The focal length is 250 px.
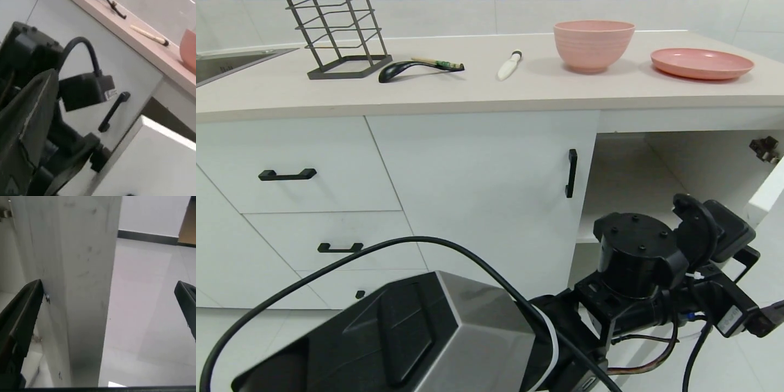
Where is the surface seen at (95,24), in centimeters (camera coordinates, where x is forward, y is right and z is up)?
(53.5, -0.5, 15.8)

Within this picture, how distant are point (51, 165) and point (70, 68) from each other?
371 mm

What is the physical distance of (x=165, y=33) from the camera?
103.9cm

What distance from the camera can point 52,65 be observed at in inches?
10.22

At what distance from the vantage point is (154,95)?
0.471 meters

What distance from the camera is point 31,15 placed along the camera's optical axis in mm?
659

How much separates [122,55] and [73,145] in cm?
28.5

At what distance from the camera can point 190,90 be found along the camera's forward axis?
0.422 meters

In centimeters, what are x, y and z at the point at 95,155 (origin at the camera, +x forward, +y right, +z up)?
(29.8, -0.1, -6.6)

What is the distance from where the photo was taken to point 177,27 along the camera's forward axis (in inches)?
39.55

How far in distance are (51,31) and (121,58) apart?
0.690ft

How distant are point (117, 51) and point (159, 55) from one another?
0.086 meters

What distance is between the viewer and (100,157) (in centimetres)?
29.6

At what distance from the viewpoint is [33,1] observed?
653 millimetres

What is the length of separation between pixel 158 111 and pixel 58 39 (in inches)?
11.72

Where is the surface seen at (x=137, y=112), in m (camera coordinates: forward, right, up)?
(0.497, 0.079, -0.029)

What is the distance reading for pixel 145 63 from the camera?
0.470 m
